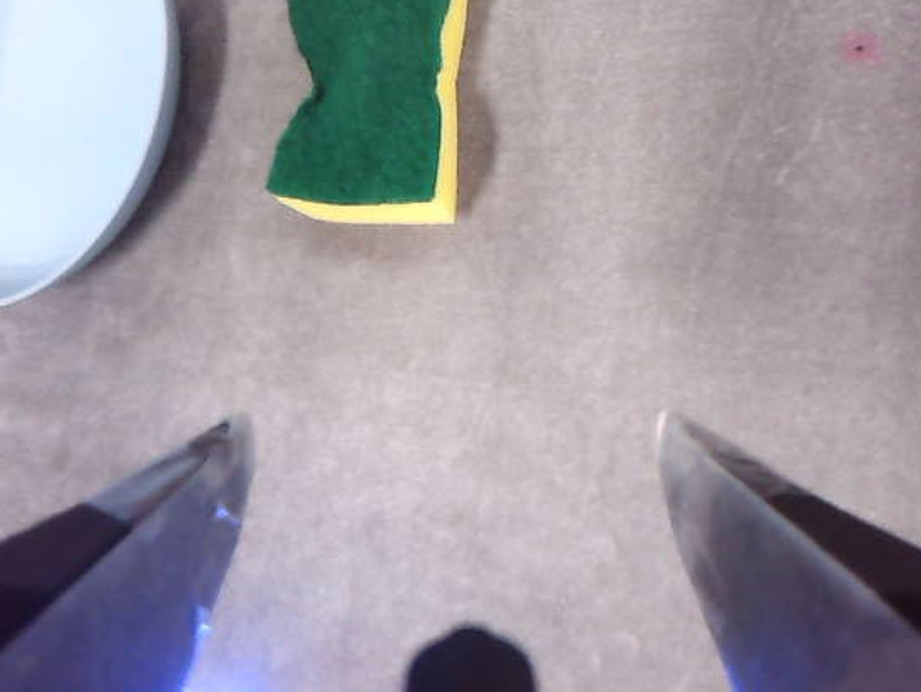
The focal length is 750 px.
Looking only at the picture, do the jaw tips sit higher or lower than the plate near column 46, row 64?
The jaw tips are lower in the picture.
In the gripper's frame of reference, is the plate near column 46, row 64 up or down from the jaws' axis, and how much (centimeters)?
It's 4 centimeters up.
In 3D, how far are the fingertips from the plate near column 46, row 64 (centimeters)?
Around 32 centimeters, I'd say.
